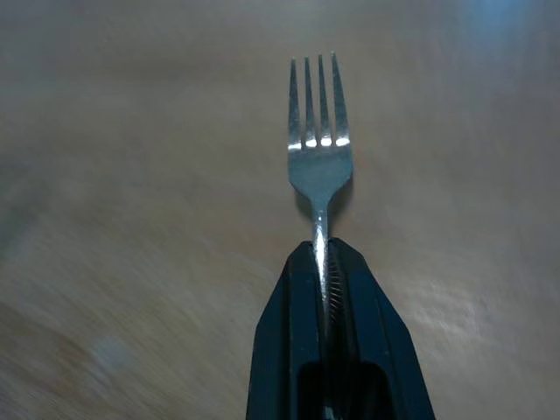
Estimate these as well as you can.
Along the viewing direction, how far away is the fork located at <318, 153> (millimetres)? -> 125 mm
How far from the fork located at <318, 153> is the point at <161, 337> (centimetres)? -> 8.1 cm
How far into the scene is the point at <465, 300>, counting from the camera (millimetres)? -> 105 mm
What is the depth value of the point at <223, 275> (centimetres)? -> 12.6 cm
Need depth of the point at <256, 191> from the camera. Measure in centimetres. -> 14.3 cm
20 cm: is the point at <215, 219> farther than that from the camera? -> no
